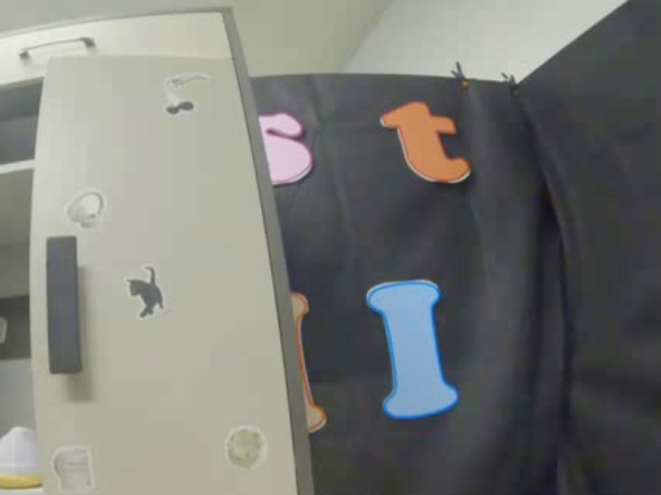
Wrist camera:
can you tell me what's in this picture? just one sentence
a pale cabinet door with a dark handle and several stickers stands in front of a dark curtain decorated with big colourful letters.
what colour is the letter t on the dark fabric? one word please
orange
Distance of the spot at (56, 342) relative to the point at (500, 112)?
Approximately 132.4 cm.
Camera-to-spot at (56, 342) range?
About 39.1 cm.
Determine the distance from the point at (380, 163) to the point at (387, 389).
Just about 59.6 cm.
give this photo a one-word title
letters
